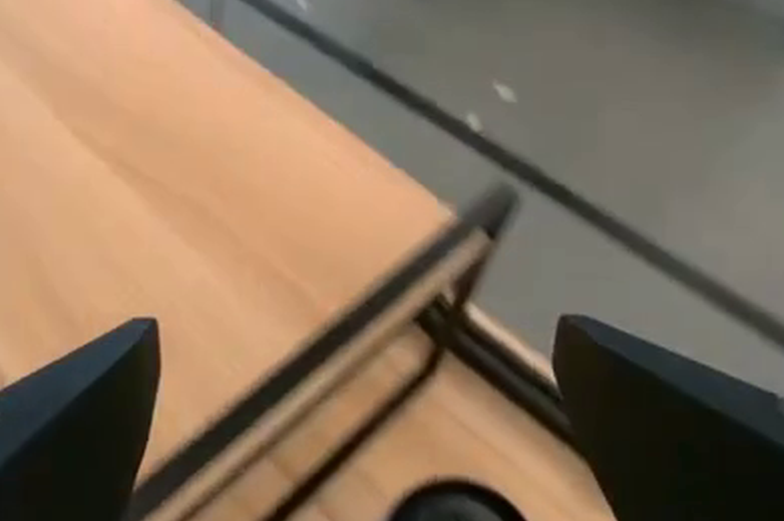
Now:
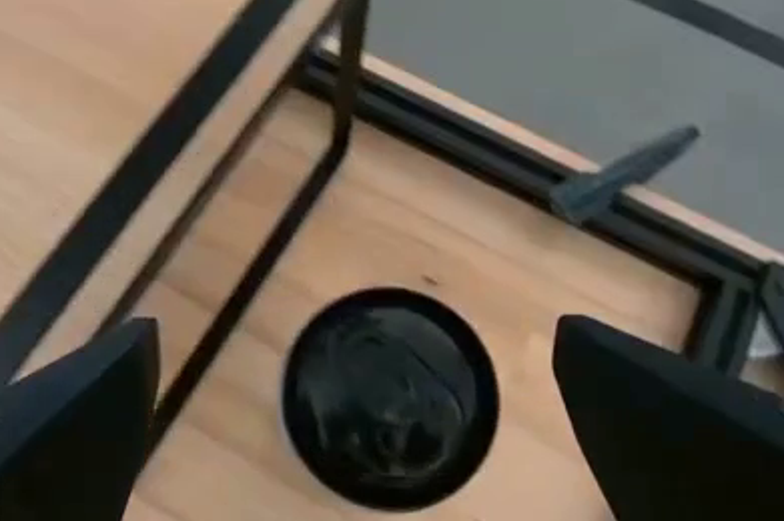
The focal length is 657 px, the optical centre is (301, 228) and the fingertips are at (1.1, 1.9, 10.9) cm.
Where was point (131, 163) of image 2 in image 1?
[309, 349]
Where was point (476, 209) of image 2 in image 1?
[528, 447]
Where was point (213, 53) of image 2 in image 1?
[383, 286]
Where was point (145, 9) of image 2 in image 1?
[332, 239]
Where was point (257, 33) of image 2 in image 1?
[409, 276]
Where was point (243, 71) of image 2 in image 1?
[394, 300]
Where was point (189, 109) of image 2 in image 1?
[356, 319]
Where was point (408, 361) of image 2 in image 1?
out of view
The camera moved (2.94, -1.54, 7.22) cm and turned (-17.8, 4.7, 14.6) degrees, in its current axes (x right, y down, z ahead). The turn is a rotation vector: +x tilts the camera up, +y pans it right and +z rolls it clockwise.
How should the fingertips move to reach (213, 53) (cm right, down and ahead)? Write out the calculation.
Same point in image 1: (383, 286)
Lens distortion: small
Corrected for the turn = (383, 286) rotated by (17.8, -4.7, -14.6) degrees = (316, 65)
Parallax in x = 316 − 213 = 103 px
Pixels from centre = 316 − 301 = 15 px
Depth = (focal length × move right − pixels from centre × move ahead) / parallax = (657 × 2.94 − 15 × 7.22) / 103 = (1931.58 − 108.3) / 103 = 1823.28 / 103 = 17.7 cm
Right of the camera = (x − centre x) × depth / focal length = (213 − 301) × 17.7 / 657 = -2.4 cm
Down from the camera = (y − centre y) × depth / focal length = (53 − 228) × 17.7 / 657 = -4.7 cm
Offset = (right, down, depth) − fingertips = (-2.4, -4.7, 17.7) − (1.1, 1.9, 10.9) = (-3.5, -6.6, 6.8) cm
Between the fingers? no
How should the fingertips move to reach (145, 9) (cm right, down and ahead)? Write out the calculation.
Same point in image 1: (332, 239)
Lens distortion: small
Corrected for the turn = (332, 239) rotated by (17.8, -4.7, -14.6) degrees = (253, 30)
Parallax in x = 253 − 145 = 108 px
Pixels from centre = 253 − 301 = -48 px
Depth = (focal length × move right − pixels from centre × move ahead) / parallax = (657 × 2.94 − (-48) × 7.22) / 108 = (1931.58 − (-346.56)) / 108 = 2278.14 / 108 = 21.1 cm
Right of the camera = (x − centre x) × depth / focal length = (145 − 301) × 21.1 / 657 = -5.0 cm
Down from the camera = (y − centre y) × depth / focal length = (9 − 228) × 21.1 / 657 = -7.0 cm
Offset = (right, down, depth) − fingertips = (-5.0, -7.0, 21.1) − (1.1, 1.9, 10.9) = (-6.1, -8.9, 10.2) cm
Between the fingers? no
